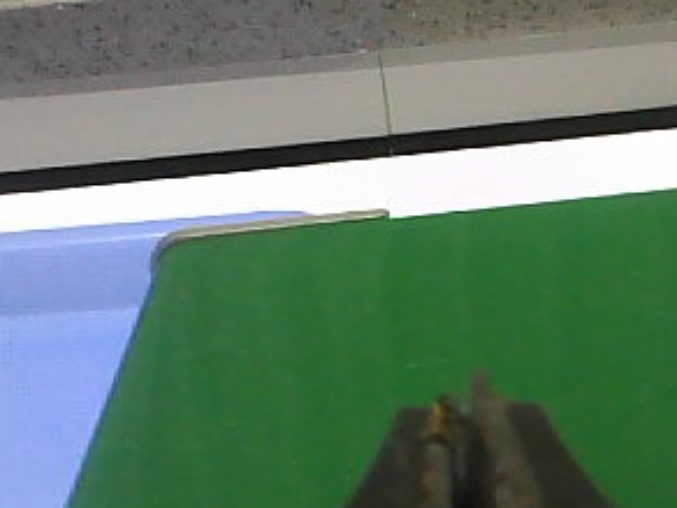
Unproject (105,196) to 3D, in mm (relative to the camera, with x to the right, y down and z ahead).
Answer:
(-114, -29, 578)

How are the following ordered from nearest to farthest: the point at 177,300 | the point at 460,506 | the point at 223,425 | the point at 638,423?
the point at 460,506 < the point at 638,423 < the point at 223,425 < the point at 177,300

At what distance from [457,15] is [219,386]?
277 millimetres

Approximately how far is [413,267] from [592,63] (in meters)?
0.241

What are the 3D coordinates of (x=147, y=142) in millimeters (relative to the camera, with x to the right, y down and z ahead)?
(-95, -56, 585)

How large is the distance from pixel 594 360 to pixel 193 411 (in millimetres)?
106

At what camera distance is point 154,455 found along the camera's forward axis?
29.3 cm

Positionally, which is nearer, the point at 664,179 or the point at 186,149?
the point at 664,179

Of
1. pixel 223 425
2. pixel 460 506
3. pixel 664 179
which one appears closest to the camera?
pixel 460 506

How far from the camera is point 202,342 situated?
13.10 inches

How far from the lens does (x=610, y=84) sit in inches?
21.64

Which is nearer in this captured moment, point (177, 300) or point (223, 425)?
point (223, 425)

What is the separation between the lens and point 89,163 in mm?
594

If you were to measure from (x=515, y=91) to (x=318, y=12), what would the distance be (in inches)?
4.11

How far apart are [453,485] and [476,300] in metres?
0.225

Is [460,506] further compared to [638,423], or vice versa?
[638,423]

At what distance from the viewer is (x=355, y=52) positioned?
0.547 m

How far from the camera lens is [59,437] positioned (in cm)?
41.0

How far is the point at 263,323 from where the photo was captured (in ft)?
1.100

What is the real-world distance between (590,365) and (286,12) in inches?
11.65

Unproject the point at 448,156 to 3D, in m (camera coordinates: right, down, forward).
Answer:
(0.054, -0.048, 0.558)

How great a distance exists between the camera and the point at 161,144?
586mm

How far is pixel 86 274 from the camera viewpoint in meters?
0.476
